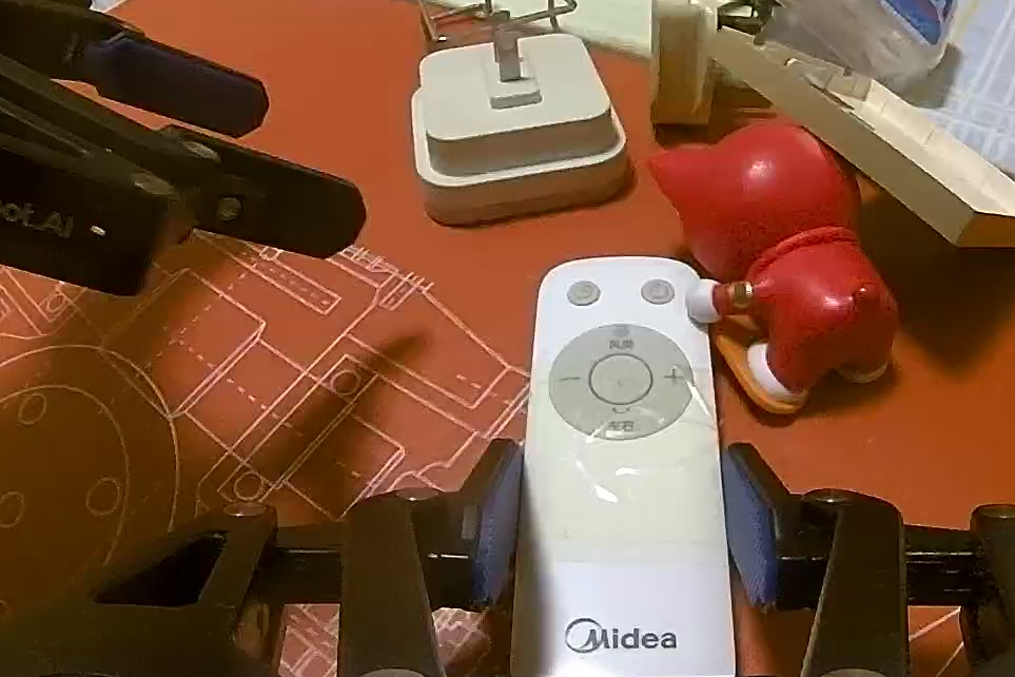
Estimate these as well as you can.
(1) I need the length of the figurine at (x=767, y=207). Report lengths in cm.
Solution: around 6.4 cm
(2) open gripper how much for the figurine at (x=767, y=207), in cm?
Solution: 4.1 cm, roughly.
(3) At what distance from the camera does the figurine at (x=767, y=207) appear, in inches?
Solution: The camera is 7.1 in from the figurine at (x=767, y=207).
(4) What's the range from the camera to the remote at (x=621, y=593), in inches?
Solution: Its depth is about 4.9 in.
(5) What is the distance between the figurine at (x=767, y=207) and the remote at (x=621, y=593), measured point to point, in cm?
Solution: Roughly 9.4 cm in a straight line.
